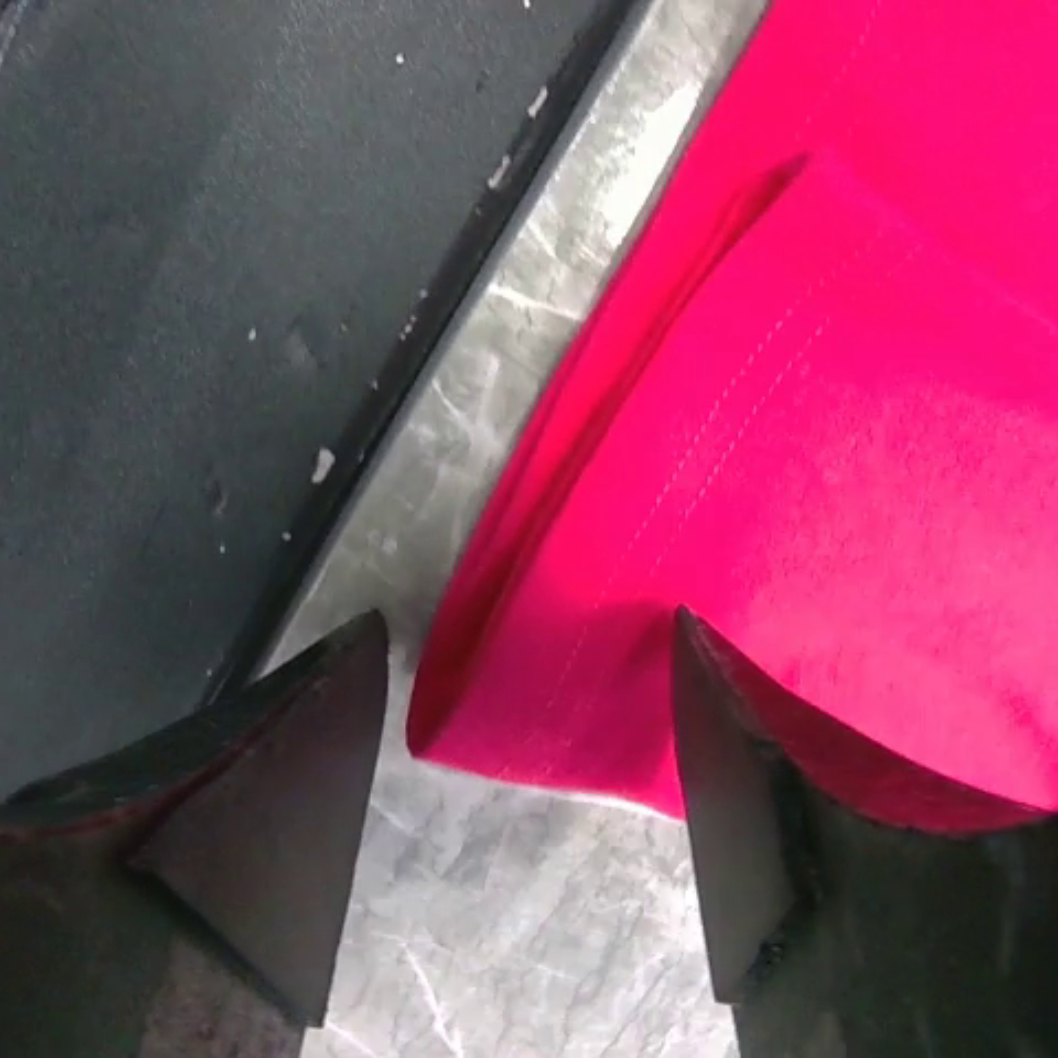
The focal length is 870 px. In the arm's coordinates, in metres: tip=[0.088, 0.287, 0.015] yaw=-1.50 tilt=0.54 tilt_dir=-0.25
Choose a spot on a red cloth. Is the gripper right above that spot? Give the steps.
Red cloth: at (893, 406)
Going straight down, the gripper lands at: (524, 631)
Offset right in the picture ~ 0.065 m
Offset up in the picture ~ 0.037 m
Picture right, in the arm's axes = (cos(yaw), sin(yaw)) = (cos(-1.50), sin(-1.50)) = (0.071, -0.997)
Picture up, in the arm's axes = (-sin(yaw), cos(yaw)) = (0.997, 0.071)
Move = offset right * picture right + offset up * picture up = 0.065 * (0.071, -0.997) + 0.037 * (0.997, 0.071) = (0.042, -0.062) m
Target = tip + move = (0.088, 0.287) + (0.042, -0.062) = (0.130, 0.225) m
Length of the move = sqrt(0.042**2 + (-0.062)**2) = 0.075 m
Lined up (within 0.02 m)? 0.075 >= 0.02, so no
